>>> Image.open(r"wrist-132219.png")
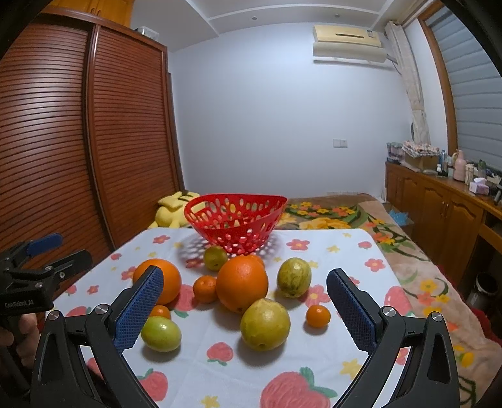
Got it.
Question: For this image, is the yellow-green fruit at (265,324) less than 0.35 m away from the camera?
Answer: yep

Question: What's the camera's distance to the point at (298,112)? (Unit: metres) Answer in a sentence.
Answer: That's 2.00 m.

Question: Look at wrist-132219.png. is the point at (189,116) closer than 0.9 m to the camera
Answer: nope

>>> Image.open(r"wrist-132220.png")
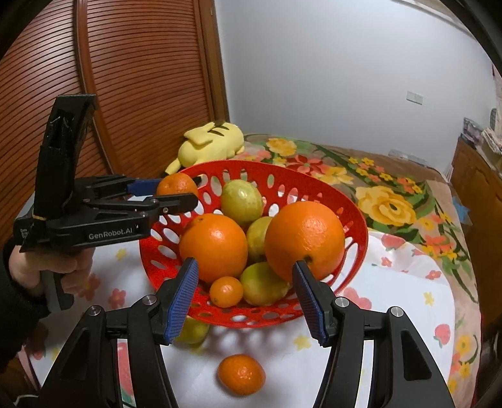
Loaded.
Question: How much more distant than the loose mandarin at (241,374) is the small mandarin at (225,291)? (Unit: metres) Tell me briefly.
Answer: Something like 0.06 m.

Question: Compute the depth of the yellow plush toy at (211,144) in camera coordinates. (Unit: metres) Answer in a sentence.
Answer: I'd estimate 0.94 m.

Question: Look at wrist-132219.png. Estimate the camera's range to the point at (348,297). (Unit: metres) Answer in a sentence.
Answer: The depth is 0.08 m.

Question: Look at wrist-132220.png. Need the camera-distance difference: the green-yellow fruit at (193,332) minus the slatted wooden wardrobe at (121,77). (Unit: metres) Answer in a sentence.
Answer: That's about -0.40 m.

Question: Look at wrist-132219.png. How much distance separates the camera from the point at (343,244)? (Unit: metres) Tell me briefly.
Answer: Close to 0.42 m.

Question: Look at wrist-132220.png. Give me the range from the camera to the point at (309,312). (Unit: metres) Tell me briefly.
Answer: Roughly 0.08 m.

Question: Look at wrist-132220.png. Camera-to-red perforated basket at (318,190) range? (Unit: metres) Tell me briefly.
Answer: Close to 0.25 m.

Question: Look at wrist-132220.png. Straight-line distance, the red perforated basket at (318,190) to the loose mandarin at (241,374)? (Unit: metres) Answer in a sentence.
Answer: The distance is about 0.23 m.

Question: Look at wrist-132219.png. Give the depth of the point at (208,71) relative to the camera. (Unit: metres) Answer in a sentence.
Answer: It's about 2.01 m away.

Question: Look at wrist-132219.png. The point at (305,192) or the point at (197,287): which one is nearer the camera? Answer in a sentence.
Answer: The point at (197,287) is in front.

